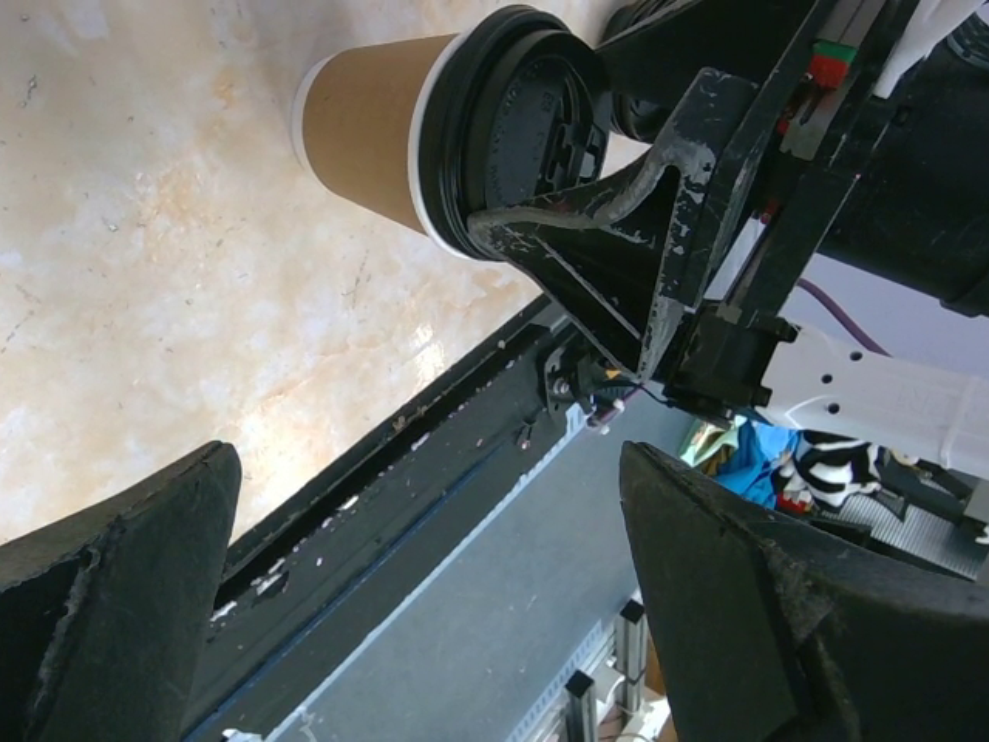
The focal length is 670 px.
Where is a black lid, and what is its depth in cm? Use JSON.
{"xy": [518, 115], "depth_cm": 22.7}
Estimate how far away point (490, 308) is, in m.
0.451
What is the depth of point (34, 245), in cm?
23.7
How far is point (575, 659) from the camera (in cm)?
80.8
